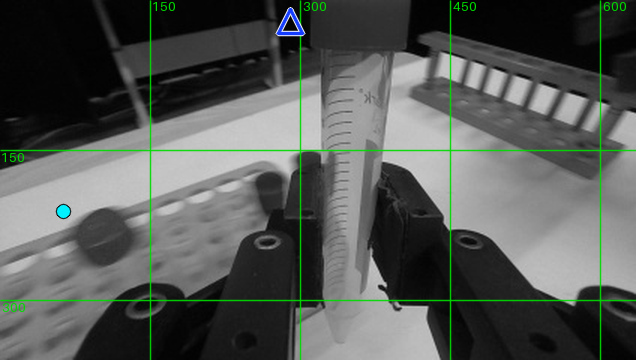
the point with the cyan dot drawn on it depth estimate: 301 millimetres.
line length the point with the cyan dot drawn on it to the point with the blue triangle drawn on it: 2238 millimetres.
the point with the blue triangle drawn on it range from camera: 2237 millimetres.
